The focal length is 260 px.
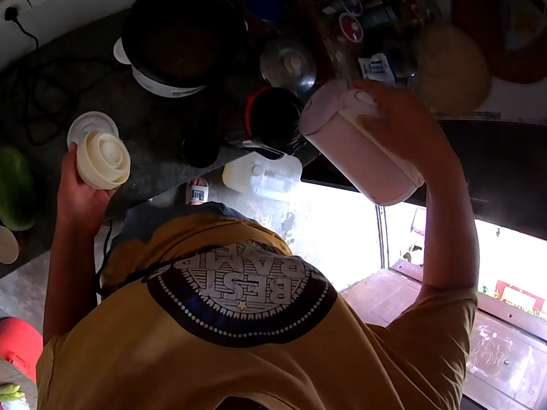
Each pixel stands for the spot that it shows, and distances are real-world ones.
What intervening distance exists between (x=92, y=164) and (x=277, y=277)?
0.869 ft

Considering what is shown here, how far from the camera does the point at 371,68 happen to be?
88.7 centimetres

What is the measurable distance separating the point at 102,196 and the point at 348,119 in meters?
0.393

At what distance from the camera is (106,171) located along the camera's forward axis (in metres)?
0.290

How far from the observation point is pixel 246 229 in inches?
15.67

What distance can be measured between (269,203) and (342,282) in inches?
38.23

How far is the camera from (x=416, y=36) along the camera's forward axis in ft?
3.092

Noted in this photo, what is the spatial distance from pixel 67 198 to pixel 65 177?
0.030 metres

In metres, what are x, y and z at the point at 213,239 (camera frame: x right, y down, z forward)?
(-0.085, 0.050, 0.363)

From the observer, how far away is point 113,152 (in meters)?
0.316

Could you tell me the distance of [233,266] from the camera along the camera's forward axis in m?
0.244

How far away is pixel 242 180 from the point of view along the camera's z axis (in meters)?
1.111

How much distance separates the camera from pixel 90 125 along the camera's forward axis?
557 millimetres

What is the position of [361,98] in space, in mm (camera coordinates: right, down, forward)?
(122, -139, 317)

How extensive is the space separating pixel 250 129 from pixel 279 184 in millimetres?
629

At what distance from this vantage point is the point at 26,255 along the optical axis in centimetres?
50.0

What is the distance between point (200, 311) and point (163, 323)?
35 millimetres

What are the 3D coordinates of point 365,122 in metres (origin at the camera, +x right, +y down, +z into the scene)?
(0.129, -0.110, 0.331)
